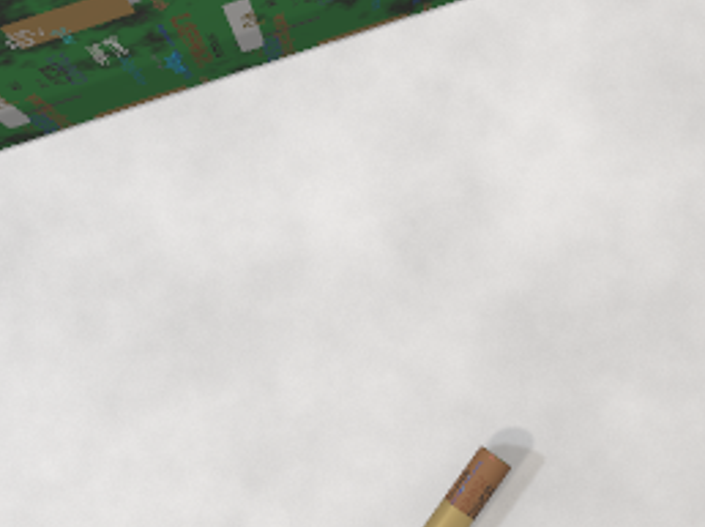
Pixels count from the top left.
The camera is separated from the battery seen at 457,511 by 35.2cm.
The z-distance from the camera to the spot at pixel 381,342 is 37.5cm.
Measured from the camera, the spot at pixel 422,454 is 36.9cm away.
The range from the camera to the spot at pixel 482,110 is 38.6cm.
From the lens, the spot at pixel 433,312 is about 37.6cm away.
